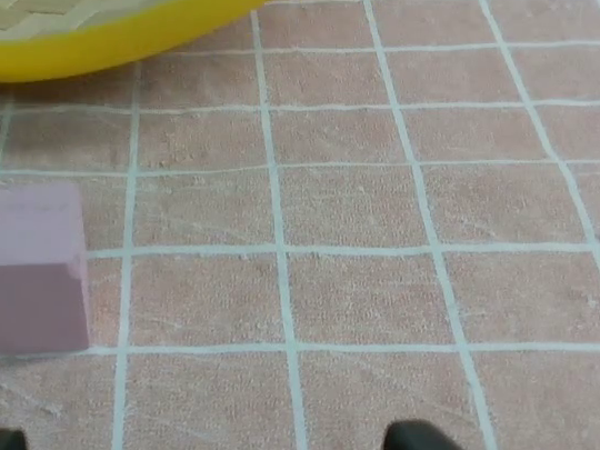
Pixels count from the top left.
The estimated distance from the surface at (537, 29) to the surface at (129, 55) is 0.177 metres.
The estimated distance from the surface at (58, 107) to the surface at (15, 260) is 0.126 metres.
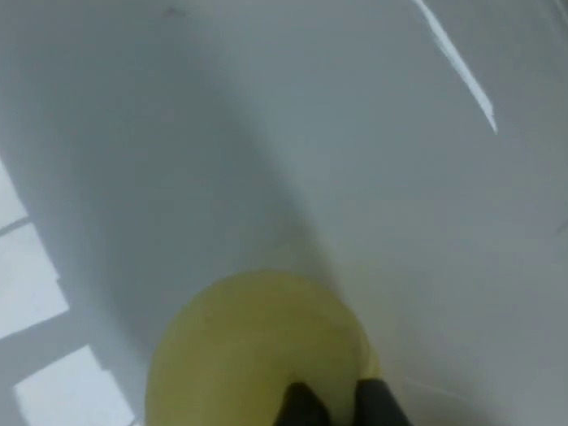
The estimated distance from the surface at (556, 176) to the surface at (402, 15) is 0.043 metres.
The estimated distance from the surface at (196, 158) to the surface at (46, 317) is 0.052 metres.
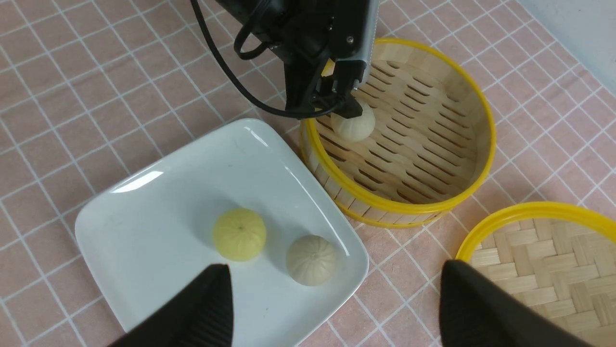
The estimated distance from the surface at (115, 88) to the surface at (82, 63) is 0.054 metres.
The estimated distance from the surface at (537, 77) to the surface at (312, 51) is 0.435 metres.
